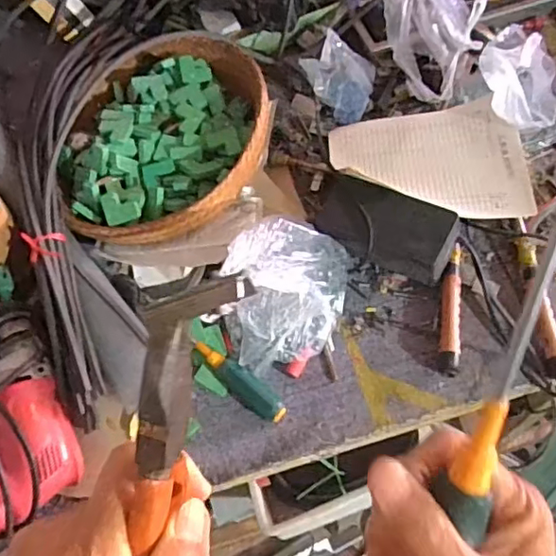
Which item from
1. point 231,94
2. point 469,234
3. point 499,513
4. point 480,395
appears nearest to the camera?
point 499,513

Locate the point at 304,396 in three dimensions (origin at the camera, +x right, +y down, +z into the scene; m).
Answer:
(0.031, 0.139, 0.710)

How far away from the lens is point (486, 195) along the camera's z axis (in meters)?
0.78

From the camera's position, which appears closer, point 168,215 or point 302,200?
point 168,215

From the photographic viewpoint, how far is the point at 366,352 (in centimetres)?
72.8

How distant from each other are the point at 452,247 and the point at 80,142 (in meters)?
0.51

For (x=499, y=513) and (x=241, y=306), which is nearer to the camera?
(x=499, y=513)

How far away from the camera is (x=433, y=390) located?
27.47 inches

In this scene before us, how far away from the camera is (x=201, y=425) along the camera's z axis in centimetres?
69.8

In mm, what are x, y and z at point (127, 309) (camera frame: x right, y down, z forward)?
(-178, 37, 722)

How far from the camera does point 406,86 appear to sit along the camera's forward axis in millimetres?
899

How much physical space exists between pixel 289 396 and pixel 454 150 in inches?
15.81

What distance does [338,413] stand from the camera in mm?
697

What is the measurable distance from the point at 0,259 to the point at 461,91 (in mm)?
659

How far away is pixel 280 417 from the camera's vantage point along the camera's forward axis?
0.68 m

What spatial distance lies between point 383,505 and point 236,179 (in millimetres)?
549

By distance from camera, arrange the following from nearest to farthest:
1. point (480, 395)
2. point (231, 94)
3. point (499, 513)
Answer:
1. point (499, 513)
2. point (480, 395)
3. point (231, 94)

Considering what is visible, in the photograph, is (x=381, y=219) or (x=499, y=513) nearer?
(x=499, y=513)

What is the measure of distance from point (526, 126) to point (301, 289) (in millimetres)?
359

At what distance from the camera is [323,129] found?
0.89m

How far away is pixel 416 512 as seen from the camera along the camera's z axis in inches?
9.30

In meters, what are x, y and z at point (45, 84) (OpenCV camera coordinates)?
(-0.332, -0.277, 0.870)

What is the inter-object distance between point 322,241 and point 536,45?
35.9cm
